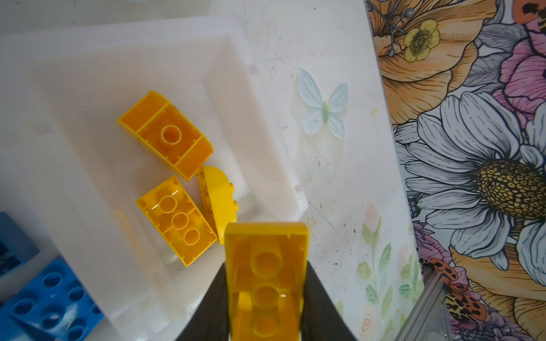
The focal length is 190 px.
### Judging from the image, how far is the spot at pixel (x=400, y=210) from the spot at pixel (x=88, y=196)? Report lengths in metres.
~0.460 metres

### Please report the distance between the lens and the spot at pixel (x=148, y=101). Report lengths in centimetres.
~13.8 centimetres

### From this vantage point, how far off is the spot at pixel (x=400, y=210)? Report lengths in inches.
~15.0 inches

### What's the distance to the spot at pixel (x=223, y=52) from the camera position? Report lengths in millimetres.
~140 millimetres

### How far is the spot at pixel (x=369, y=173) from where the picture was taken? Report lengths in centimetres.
~33.4 centimetres

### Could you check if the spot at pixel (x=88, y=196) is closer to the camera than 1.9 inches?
no

